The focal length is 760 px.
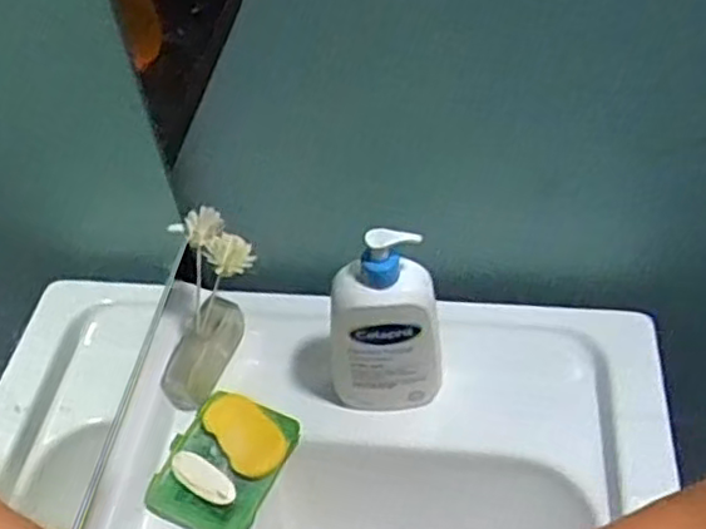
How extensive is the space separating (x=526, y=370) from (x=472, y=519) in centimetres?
15.2

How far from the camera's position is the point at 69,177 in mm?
772

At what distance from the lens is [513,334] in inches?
29.64

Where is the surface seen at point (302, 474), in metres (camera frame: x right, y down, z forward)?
(-0.048, 0.202, 0.730)

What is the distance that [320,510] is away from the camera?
2.471 ft

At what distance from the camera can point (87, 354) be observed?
0.806m

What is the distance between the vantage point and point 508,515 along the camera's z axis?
0.725 meters

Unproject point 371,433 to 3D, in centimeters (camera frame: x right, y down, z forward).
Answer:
(1.7, 15.8, 71.5)

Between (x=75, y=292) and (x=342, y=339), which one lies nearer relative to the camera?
(x=342, y=339)

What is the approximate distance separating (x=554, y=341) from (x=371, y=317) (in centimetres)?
21.8

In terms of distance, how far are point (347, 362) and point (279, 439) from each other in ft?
0.358

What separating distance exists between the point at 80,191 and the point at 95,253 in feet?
0.346

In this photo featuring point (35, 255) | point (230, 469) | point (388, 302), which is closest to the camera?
point (388, 302)

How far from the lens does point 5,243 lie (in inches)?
34.60

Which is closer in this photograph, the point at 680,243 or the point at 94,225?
the point at 680,243

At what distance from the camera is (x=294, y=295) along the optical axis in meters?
0.807

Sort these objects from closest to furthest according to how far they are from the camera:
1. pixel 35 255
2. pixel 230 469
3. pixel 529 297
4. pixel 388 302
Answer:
pixel 388 302, pixel 230 469, pixel 529 297, pixel 35 255

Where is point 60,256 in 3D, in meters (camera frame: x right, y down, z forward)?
(-0.344, -0.010, 0.879)

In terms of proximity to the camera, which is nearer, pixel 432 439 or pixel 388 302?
pixel 388 302

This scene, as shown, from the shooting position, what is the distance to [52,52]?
0.643 m

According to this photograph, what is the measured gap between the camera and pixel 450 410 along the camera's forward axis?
2.361ft

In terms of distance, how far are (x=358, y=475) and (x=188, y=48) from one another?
42.3 cm

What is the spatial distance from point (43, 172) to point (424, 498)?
505mm
